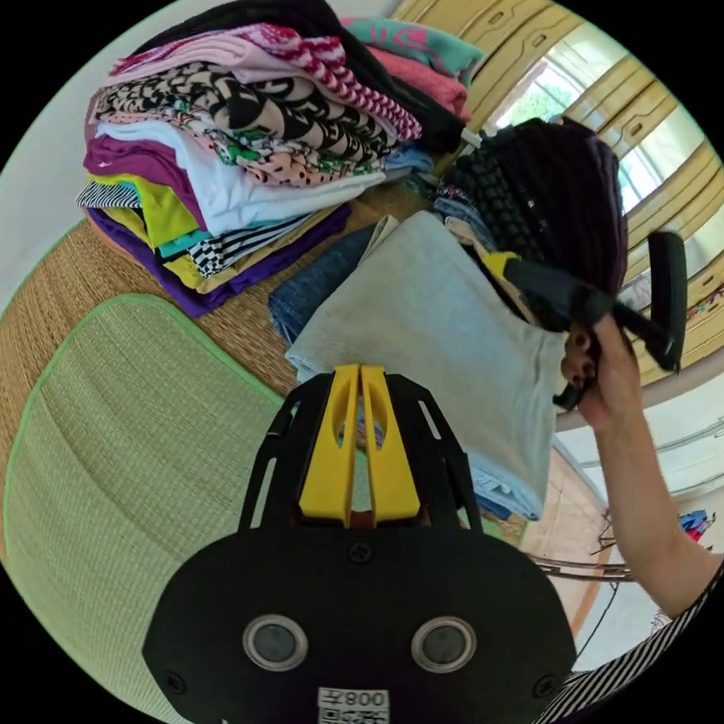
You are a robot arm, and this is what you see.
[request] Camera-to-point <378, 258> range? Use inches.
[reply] 11.4
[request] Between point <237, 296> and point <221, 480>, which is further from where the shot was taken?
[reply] point <237, 296>
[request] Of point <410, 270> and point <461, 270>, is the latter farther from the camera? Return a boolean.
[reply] True
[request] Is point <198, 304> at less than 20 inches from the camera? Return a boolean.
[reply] True
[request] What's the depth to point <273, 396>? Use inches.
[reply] 13.3
